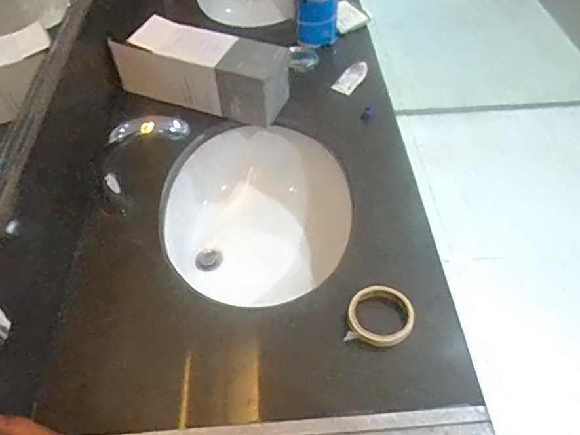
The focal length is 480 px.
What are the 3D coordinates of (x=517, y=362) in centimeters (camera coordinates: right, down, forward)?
(102.6, 65.5, 217.1)

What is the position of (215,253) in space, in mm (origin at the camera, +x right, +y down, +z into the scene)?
(-157, 76, 1018)

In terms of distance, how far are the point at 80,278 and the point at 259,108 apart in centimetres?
44.3

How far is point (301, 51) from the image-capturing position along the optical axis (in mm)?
1136

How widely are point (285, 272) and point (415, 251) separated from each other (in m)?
0.33

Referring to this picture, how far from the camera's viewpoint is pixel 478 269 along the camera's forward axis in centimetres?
198.8

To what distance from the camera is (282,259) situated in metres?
1.00

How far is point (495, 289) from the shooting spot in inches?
79.48

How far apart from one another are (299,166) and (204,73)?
26.6 centimetres

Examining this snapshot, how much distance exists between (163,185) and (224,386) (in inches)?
15.73

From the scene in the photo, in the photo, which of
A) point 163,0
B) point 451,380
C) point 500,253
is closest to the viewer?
point 451,380

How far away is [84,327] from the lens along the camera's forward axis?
28.11 inches

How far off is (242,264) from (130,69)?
1.519 ft

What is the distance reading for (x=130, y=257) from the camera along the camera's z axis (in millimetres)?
773

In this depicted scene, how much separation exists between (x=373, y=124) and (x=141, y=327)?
57.6 cm

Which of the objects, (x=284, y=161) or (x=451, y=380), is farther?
(x=284, y=161)

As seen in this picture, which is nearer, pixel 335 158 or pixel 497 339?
pixel 335 158

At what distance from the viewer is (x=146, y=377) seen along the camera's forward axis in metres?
0.68

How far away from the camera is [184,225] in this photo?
101.9 centimetres

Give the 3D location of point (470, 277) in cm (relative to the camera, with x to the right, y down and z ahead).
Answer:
(76.7, 25.5, 204.9)

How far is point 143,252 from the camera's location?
2.557ft

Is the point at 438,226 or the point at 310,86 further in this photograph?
the point at 438,226

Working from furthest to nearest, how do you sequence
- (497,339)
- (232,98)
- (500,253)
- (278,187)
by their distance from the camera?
(497,339), (500,253), (278,187), (232,98)
